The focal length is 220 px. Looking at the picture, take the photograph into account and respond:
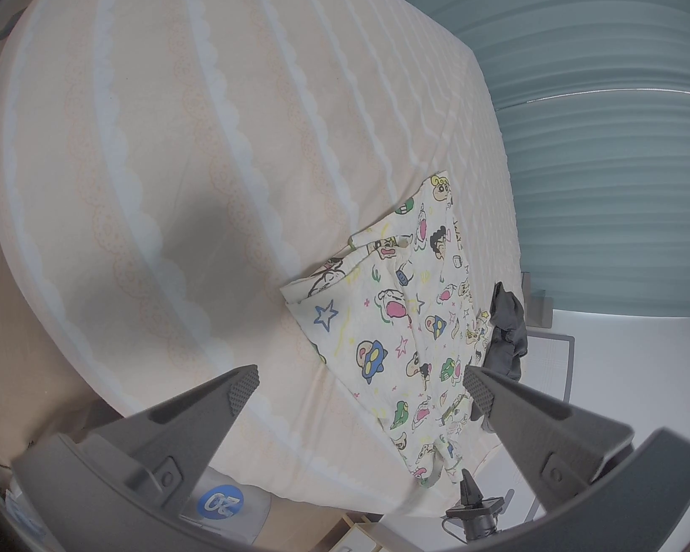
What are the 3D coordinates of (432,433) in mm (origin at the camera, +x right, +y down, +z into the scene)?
(159, 300, 342)

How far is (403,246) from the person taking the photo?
0.24 meters

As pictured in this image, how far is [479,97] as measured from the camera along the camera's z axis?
58.6cm

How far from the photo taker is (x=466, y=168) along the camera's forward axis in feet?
1.40

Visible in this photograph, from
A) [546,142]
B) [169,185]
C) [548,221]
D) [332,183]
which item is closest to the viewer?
[169,185]

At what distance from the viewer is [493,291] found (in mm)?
621

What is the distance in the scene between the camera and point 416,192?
0.26 meters

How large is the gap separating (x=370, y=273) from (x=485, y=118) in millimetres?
897

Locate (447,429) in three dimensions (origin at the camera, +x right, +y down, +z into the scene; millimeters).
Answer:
(242, 378, 437)

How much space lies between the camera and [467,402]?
474mm

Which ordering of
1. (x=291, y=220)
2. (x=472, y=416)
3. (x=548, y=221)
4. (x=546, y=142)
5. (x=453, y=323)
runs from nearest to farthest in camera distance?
1. (x=291, y=220)
2. (x=453, y=323)
3. (x=472, y=416)
4. (x=546, y=142)
5. (x=548, y=221)

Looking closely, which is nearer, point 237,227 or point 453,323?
point 237,227

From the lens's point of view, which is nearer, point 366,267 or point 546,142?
point 366,267

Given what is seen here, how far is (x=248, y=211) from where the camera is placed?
14.2 cm

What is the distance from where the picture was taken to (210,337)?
132mm

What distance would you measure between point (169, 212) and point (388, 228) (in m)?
0.19

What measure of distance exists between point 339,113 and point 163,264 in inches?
7.93

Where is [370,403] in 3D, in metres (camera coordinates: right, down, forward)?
(0.027, 0.145, 0.229)

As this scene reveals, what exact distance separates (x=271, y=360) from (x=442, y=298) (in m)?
0.28

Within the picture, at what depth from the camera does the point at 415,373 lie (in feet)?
0.91

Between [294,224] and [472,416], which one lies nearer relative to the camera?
[294,224]

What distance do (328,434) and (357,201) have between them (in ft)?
0.79

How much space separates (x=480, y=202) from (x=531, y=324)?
5.492ft
